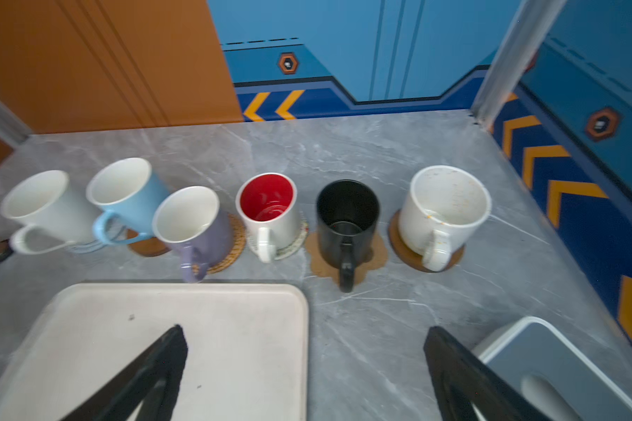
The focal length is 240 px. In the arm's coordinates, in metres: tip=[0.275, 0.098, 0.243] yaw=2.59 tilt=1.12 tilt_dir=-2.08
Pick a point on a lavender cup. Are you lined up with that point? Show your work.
Lavender cup: at (191, 224)
Where the gripper would land if it went straight down: (324, 376)
Offset right in the picture ≈ -0.201 m
Offset up in the picture ≈ 0.190 m
Picture right, in the arm's axes = (cos(yaw), sin(yaw)) = (cos(2.59), sin(2.59)) = (-0.852, 0.524)
Picture up, in the arm's axes = (-sin(yaw), cos(yaw)) = (-0.524, -0.852)
Move = offset right * picture right + offset up * picture up = -0.201 * (-0.852, 0.524) + 0.190 * (-0.524, -0.852) = (0.072, -0.267) m
New position = tip + move = (0.275, 0.098) + (0.072, -0.267) = (0.347, -0.169) m
Length of the move = sqrt(0.072^2 + (-0.267)^2) = 0.277 m
Lined up (within 0.02 m)? 0.277 >= 0.02, so no
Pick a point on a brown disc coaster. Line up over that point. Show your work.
Brown disc coaster: at (407, 255)
Where the gripper would land if it went straight down: (324, 376)
Offset right in the picture ≈ 0.128 m
Offset up in the picture ≈ 0.136 m
Picture right, in the arm's axes = (cos(yaw), sin(yaw)) = (cos(2.59), sin(2.59)) = (-0.852, 0.524)
Picture up, in the arm's axes = (-sin(yaw), cos(yaw)) = (-0.524, -0.852)
Move = offset right * picture right + offset up * picture up = 0.128 * (-0.852, 0.524) + 0.136 * (-0.524, -0.852) = (-0.180, -0.049) m
New position = tip + move = (0.275, 0.098) + (-0.180, -0.049) = (0.095, 0.049) m
Length of the move = sqrt((-0.180)^2 + (-0.049)^2) = 0.187 m
Lined up before the move (within 0.02 m)? 0.187 >= 0.02, so no
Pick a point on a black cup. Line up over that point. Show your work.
Black cup: at (348, 206)
Where the gripper would land if it went straight down: (324, 376)
Offset right in the picture ≈ 0.047 m
Offset up in the picture ≈ 0.196 m
Picture right, in the arm's axes = (cos(yaw), sin(yaw)) = (cos(2.59), sin(2.59)) = (-0.852, 0.524)
Picture up, in the arm's axes = (-sin(yaw), cos(yaw)) = (-0.524, -0.852)
Move = offset right * picture right + offset up * picture up = 0.047 * (-0.852, 0.524) + 0.196 * (-0.524, -0.852) = (-0.143, -0.142) m
New position = tip + move = (0.275, 0.098) + (-0.143, -0.142) = (0.132, -0.044) m
Length of the move = sqrt((-0.143)^2 + (-0.142)^2) = 0.202 m
Lined up before the move (within 0.02 m)? 0.202 >= 0.02, so no
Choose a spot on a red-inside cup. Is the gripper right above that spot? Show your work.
Red-inside cup: at (266, 196)
Where the gripper would land if it went straight down: (324, 376)
Offset right in the picture ≈ -0.081 m
Offset up in the picture ≈ 0.223 m
Picture right, in the arm's axes = (cos(yaw), sin(yaw)) = (cos(2.59), sin(2.59)) = (-0.852, 0.524)
Picture up, in the arm's axes = (-sin(yaw), cos(yaw)) = (-0.524, -0.852)
Move = offset right * picture right + offset up * picture up = -0.081 * (-0.852, 0.524) + 0.223 * (-0.524, -0.852) = (-0.048, -0.232) m
New position = tip + move = (0.275, 0.098) + (-0.048, -0.232) = (0.227, -0.134) m
Length of the move = sqrt((-0.048)^2 + (-0.232)^2) = 0.237 m
Lined up (within 0.02 m)? 0.237 >= 0.02, so no
